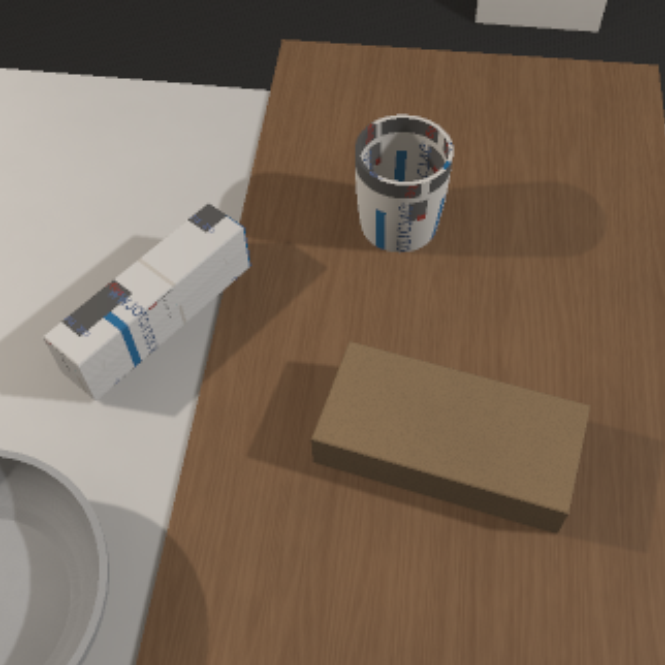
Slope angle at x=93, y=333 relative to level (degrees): 1°
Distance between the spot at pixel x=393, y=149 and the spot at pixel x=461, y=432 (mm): 189 mm
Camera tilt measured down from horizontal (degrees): 56°
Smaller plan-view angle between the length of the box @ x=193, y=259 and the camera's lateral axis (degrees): 49°
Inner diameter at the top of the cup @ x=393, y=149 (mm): 51 mm
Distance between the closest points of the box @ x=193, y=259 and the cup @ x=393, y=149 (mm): 70 mm
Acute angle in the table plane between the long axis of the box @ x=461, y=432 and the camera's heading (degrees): 70°
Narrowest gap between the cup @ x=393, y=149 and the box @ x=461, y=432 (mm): 84 mm
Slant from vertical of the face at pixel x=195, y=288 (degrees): 0°
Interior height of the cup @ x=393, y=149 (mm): 59 mm
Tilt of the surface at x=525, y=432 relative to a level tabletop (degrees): 0°
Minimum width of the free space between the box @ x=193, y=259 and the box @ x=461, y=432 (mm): 92 mm
